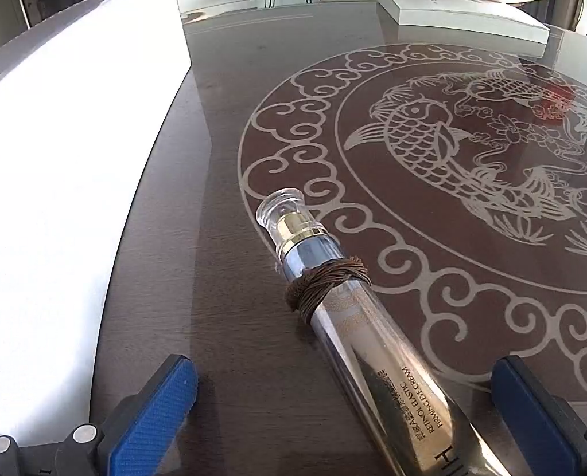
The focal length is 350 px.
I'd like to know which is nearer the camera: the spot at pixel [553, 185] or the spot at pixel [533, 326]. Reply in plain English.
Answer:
Between the spot at pixel [553, 185] and the spot at pixel [533, 326], the one closer to the camera is the spot at pixel [533, 326].
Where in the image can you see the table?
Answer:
[247, 102]
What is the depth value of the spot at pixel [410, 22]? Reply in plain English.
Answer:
The camera sees the spot at pixel [410, 22] at a depth of 12.8 in.
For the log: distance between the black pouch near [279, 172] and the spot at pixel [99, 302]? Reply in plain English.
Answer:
There isn't a black pouch in this view.
